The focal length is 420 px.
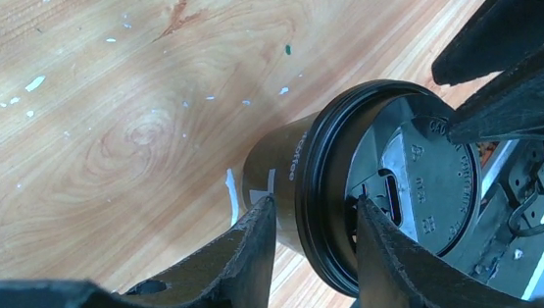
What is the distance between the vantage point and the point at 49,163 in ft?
0.646

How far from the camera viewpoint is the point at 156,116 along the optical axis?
22.0 centimetres

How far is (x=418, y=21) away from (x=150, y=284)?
29.8 centimetres

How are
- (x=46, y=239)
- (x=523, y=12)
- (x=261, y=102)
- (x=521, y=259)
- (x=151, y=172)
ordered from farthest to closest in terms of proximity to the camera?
(x=521, y=259), (x=261, y=102), (x=151, y=172), (x=46, y=239), (x=523, y=12)

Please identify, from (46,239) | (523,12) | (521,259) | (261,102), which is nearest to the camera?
(523,12)

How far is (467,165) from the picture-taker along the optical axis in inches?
6.77

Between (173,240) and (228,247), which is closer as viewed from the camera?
(228,247)

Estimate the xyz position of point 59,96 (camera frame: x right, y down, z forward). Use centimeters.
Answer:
(-9.4, -2.6, 20.0)

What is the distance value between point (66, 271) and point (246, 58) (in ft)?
0.457

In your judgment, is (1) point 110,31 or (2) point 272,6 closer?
(1) point 110,31

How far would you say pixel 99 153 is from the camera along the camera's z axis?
20.7 centimetres

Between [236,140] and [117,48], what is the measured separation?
0.246 feet

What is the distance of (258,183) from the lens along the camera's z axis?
207mm

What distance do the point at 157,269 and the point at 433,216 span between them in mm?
136

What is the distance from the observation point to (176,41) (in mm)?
226

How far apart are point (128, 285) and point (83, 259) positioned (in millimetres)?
24

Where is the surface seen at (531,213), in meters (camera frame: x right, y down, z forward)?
(0.242, 0.055, 0.369)

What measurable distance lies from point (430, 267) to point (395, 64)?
0.792ft

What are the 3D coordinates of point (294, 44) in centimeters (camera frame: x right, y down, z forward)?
(1.4, -6.7, 26.0)

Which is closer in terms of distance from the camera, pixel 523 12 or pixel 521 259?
pixel 523 12

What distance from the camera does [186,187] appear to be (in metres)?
0.226

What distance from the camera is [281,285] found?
25.0 centimetres

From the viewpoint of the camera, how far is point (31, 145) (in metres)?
0.194
